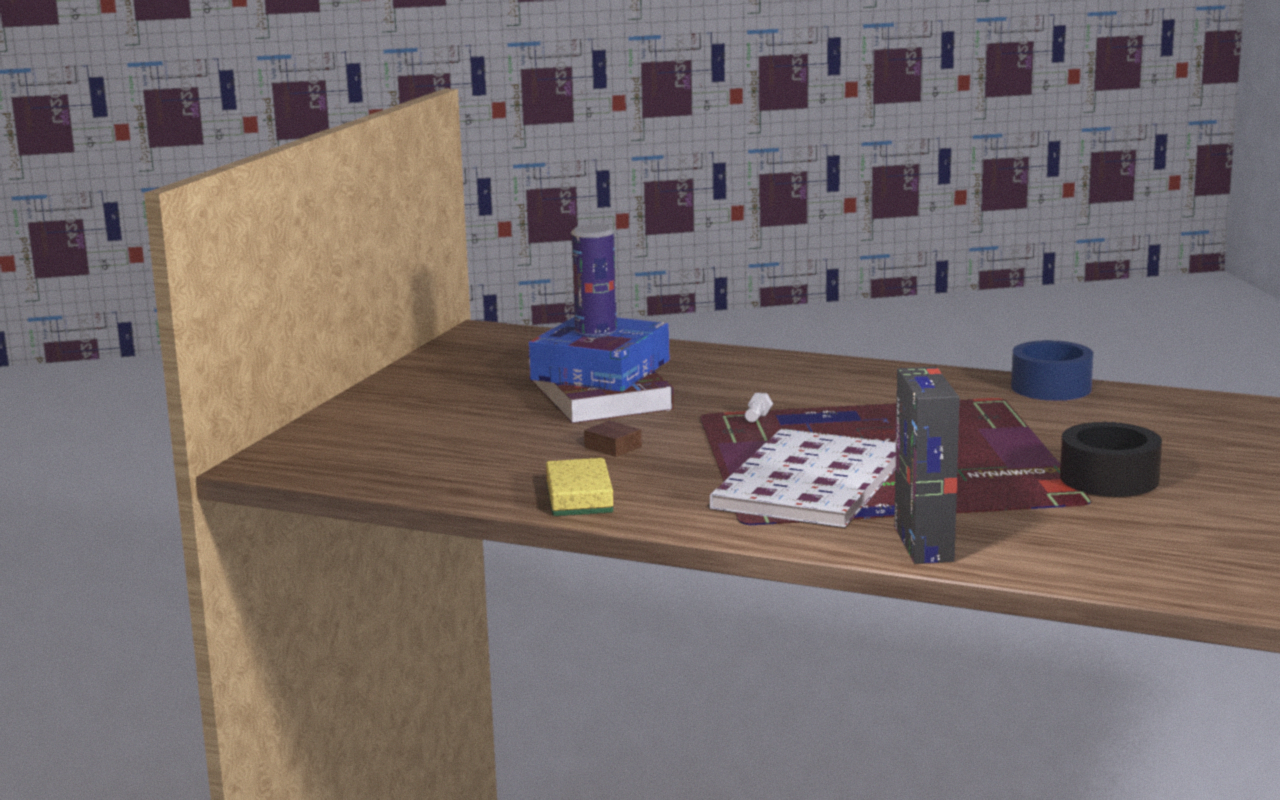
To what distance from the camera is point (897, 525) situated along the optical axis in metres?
1.983

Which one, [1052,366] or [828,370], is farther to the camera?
[828,370]

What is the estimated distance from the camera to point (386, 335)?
256.9 centimetres

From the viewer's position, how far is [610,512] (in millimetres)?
2058

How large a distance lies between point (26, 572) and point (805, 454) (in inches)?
95.99

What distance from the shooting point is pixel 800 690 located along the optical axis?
3.470 meters

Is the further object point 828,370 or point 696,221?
point 696,221

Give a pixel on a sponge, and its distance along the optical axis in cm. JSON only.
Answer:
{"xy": [579, 487], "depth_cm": 205.9}

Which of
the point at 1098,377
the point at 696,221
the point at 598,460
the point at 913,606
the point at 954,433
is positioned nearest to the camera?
the point at 954,433

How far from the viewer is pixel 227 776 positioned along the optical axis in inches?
91.29

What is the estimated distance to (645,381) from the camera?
7.831 feet

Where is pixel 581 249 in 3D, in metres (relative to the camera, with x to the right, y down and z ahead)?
(-0.072, -0.185, 2.360)

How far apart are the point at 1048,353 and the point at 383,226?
881 mm

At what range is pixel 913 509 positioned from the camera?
1899 millimetres

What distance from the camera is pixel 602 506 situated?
205.5 cm

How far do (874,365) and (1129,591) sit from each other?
74.4 cm

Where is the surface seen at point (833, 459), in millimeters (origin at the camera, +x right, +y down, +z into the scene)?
(216, 67, 2143)

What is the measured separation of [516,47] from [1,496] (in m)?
1.944
